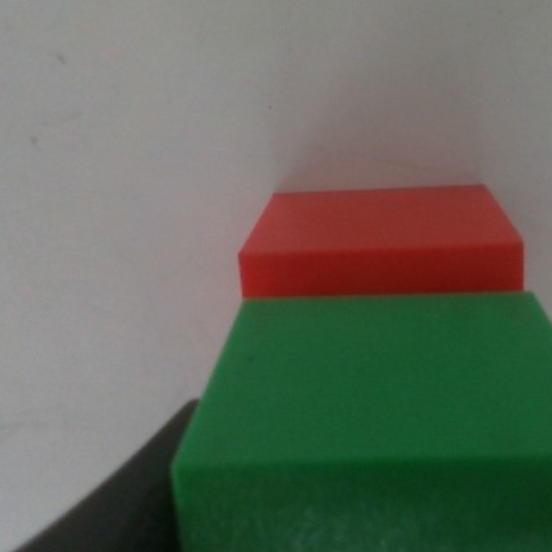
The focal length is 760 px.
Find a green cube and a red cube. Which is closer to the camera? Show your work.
Green cube: pixel (403, 419), depth ≈ 9.3 cm
Red cube: pixel (381, 243), depth ≈ 13.7 cm
Compare the depths: 9.3 < 13.7
Answer: green cube
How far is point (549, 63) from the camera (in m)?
0.168
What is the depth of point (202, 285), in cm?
18.1
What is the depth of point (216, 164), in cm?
17.4
